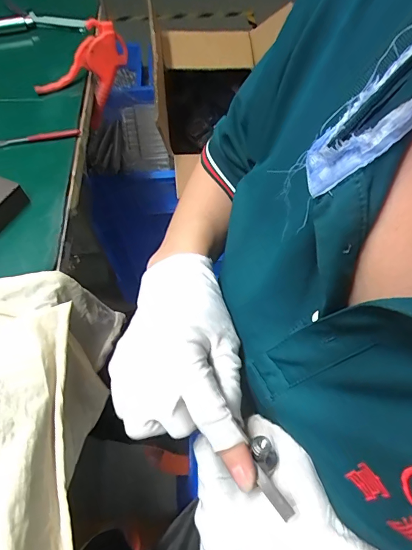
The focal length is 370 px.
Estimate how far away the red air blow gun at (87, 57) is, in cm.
50.8
